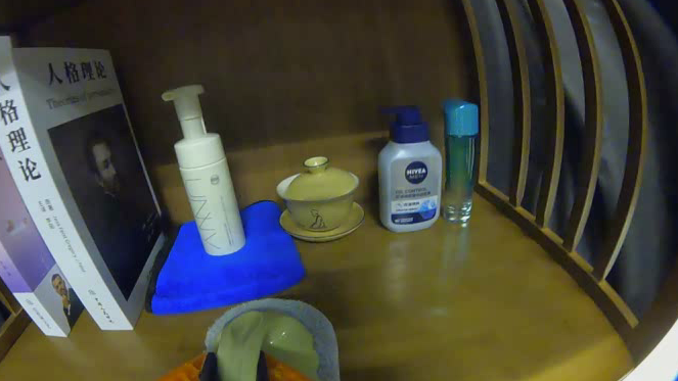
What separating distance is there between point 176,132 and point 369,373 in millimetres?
327

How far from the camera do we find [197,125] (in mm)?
264

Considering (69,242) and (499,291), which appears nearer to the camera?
(69,242)

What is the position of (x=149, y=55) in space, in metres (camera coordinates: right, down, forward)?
(-0.191, -0.178, 0.297)

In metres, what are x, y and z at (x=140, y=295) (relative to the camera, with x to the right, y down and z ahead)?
(-0.167, 0.104, 0.238)

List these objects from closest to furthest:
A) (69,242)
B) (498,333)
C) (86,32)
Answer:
(69,242), (498,333), (86,32)

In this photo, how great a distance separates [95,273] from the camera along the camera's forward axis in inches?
7.24

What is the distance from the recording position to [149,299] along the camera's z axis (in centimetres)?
24.2

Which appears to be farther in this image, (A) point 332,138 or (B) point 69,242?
(A) point 332,138

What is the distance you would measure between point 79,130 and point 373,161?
0.308 m

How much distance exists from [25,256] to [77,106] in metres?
0.145

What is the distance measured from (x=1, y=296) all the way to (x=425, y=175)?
0.426m

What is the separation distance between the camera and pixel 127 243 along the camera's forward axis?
23.9 cm

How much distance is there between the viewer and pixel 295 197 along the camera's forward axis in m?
0.306

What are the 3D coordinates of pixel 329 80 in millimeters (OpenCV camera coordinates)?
(-4, -138, 351)

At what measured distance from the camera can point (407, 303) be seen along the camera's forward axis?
243mm

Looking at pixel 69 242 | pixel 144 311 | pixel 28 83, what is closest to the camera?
pixel 28 83

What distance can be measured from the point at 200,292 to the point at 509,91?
1.221 feet

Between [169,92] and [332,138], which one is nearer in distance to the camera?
[169,92]

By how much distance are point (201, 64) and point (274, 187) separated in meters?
0.181

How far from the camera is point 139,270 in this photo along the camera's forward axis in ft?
0.816

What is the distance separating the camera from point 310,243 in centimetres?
32.9

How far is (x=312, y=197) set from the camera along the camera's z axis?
0.301 meters
